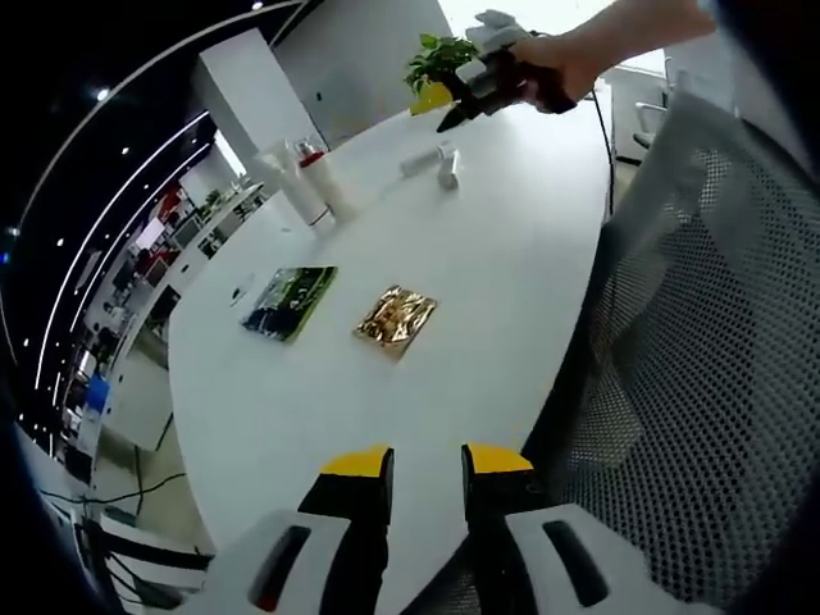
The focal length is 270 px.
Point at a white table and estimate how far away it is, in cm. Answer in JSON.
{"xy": [513, 282], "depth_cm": 22.3}
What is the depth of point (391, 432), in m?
0.182
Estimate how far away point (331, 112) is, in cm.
245.5
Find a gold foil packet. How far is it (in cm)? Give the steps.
Location: (396, 319)
Edge pixels: (378, 342), (416, 293)
Span in the image = sqrt((416 - 378)**2 + (342 - 293)**2) = 62 px
Physical span ~ 5.7 cm
Depth = focal length * physical span / span in the image = 270 * 5.7 / 62 = 24.8 cm
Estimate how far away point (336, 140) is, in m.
2.819
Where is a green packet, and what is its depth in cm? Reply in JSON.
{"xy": [291, 301], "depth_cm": 32.6}
